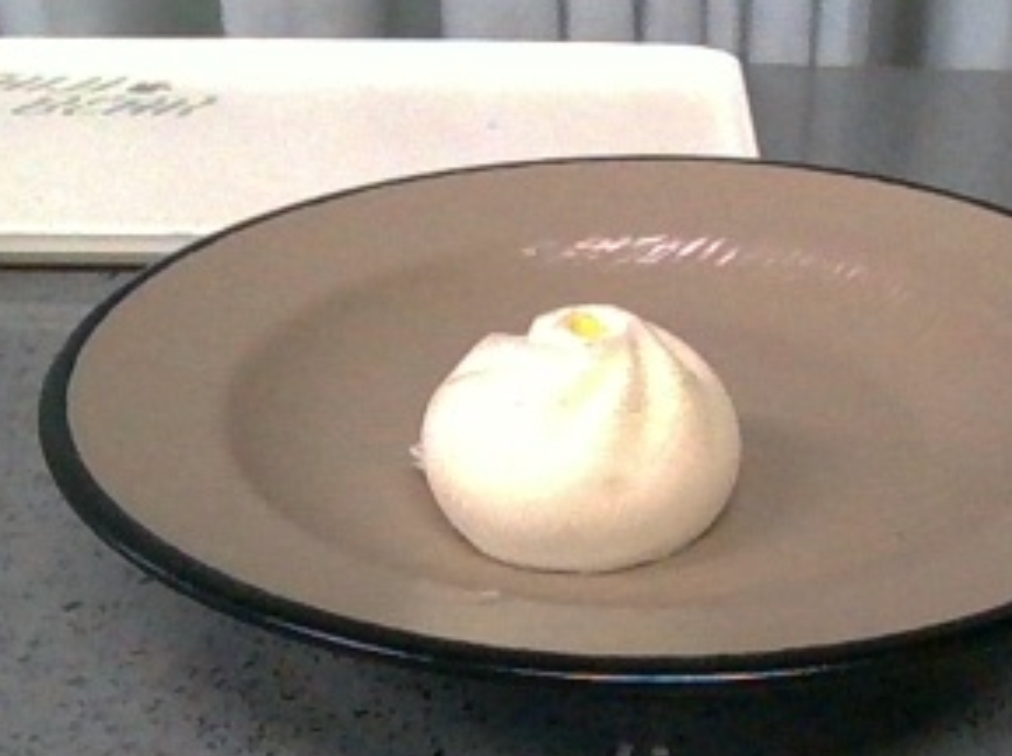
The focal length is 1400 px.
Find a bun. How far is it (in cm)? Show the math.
Pixel: (579, 442)
Edges: (441, 514), (717, 376)
Apparent span = √((717 - 441)² + (514 - 376)²) = 309 px
Real span ≈ 5.5 cm
Depth = focal length × real span / apparent span = 1400 × 5.5 / 309 = 24.9 cm
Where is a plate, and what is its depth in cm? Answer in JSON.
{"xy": [978, 411], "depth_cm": 29.5}
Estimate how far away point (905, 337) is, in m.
0.322
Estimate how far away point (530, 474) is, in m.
0.233
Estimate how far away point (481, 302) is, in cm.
34.0
